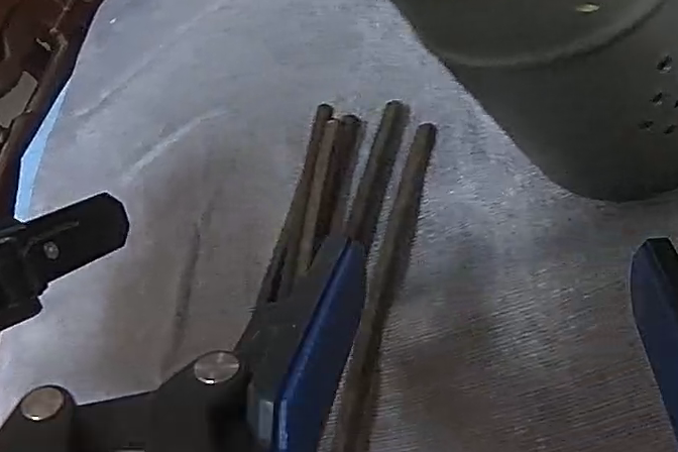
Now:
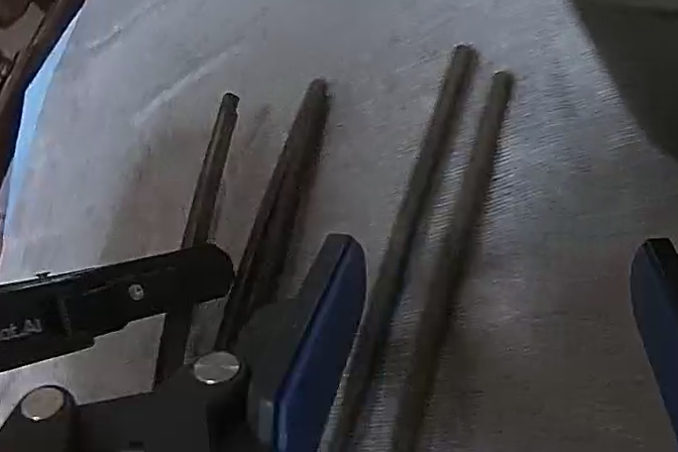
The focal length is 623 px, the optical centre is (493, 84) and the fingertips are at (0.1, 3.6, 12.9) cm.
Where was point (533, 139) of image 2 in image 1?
[452, 181]
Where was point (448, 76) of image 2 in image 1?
[380, 129]
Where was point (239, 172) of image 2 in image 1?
[217, 219]
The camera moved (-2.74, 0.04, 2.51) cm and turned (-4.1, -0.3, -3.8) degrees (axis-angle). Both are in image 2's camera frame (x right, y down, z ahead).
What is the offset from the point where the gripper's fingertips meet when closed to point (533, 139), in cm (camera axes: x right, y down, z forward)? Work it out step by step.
Same point in image 1: (452, 181)
Lens distortion: small
Without the rotation = (452, 181) rotated by (4.1, 0.3, 3.8) degrees = (451, 133)
Disparity in x = 451 − 533 = -82 px
Pixels from centre = 451 − 493 = -42 px
Depth = (focal length × move right − pixels from centre × move ahead) / disparity = (623 × (-2.74) − (-42) × 2.51) / (-82) = (-1707.02 − (-105.42)) / (-82) = -1601.6 / (-82) = 19.5 cm
Right of the camera = (x − centre x) × depth / focal length = (533 − 493) × 19.5 / 623 = 1.3 cm
Down from the camera = (y − centre y) × depth / focal length = (139 − 84) × 19.5 / 623 = 1.7 cm
Offset = (right, down, depth) − fingertips = (1.3, 1.7, 19.5) − (0.1, 3.6, 12.9) = (1.2, -1.9, 6.6) cm
If I closed now, would that point be between the fingertips? no
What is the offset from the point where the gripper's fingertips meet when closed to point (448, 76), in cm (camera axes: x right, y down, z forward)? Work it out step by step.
Same point in image 1: (380, 129)
Lens distortion: small
Without the rotation = (380, 129) rotated by (4.1, 0.3, 3.8) degrees = (382, 77)
Disparity in x = 382 − 448 = -66 px
Pixels from centre = 382 − 493 = -111 px
Depth = (focal length × move right − pixels from centre × move ahead) / disparity = (623 × (-2.74) − (-111) × 2.51) / (-66) = (-1707.02 − (-278.61)) / (-66) = -1428.41 / (-66) = 21.6 cm
Right of the camera = (x − centre x) × depth / focal length = (448 − 493) × 21.6 / 623 = -1.6 cm
Down from the camera = (y − centre y) × depth / focal length = (76 − 84) × 21.6 / 623 = -0.3 cm
Offset = (right, down, depth) − fingertips = (-1.6, -0.3, 21.6) − (0.1, 3.6, 12.9) = (-1.7, -3.9, 8.7) cm
If I closed now, would that point be between the fingertips? no
